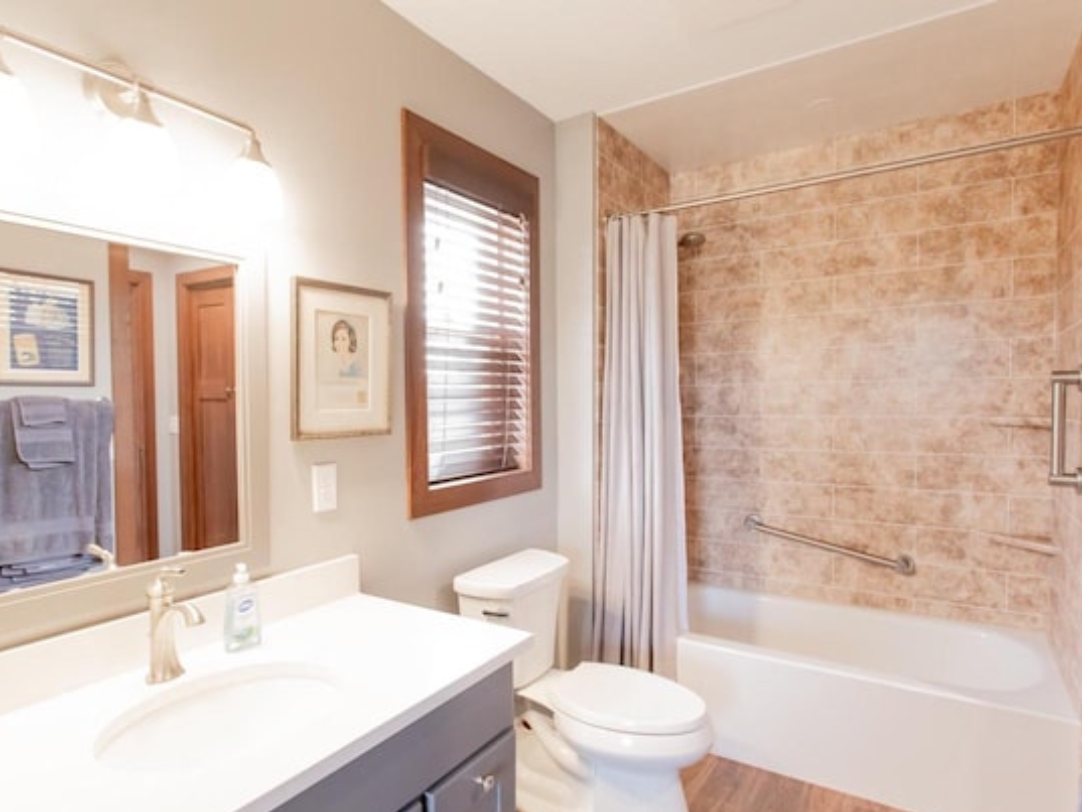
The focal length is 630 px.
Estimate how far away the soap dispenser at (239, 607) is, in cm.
128.3
